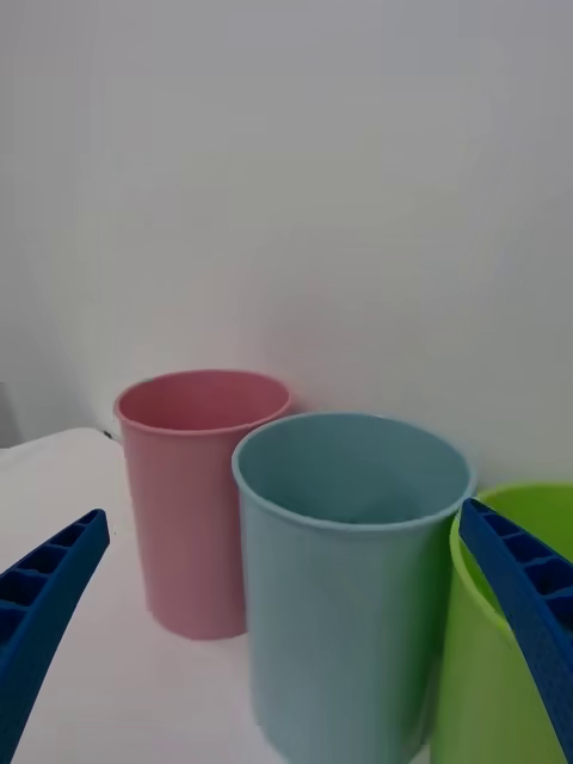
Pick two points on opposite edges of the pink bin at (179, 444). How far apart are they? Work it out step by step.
True size ≈ 25.9 cm
Edges: (158, 620), (210, 370)
Size in pixels = √((210 − 158)² + (620 − 370)²) = 255 px
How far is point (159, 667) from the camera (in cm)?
41.7
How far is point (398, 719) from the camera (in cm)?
31.7
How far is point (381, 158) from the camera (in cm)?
36.1
